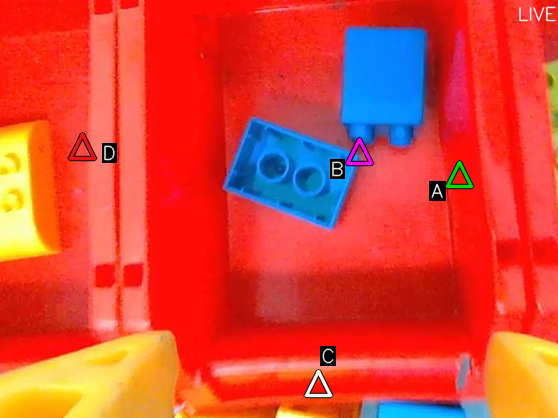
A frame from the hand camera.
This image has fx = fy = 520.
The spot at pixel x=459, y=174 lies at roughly 7.3 inches from the camera.
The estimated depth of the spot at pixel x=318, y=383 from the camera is 7.6 inches.
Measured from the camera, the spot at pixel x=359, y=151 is 9.0 inches away.
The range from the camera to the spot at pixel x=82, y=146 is 10.1 inches.
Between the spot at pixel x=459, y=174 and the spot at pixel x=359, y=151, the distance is 2.1 inches.
